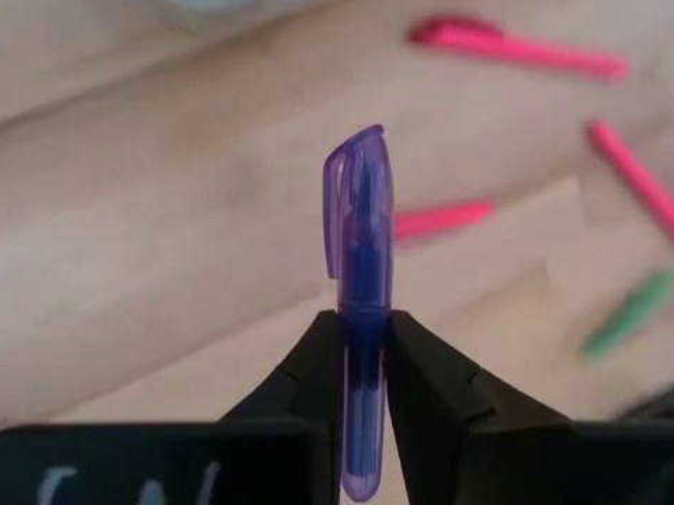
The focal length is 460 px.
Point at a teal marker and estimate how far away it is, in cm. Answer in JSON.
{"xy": [650, 295], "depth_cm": 32.1}
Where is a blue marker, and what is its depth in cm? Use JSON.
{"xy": [357, 166], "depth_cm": 9.2}
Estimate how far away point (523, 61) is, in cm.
25.0
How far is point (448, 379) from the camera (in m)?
0.07
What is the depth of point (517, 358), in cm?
30.7
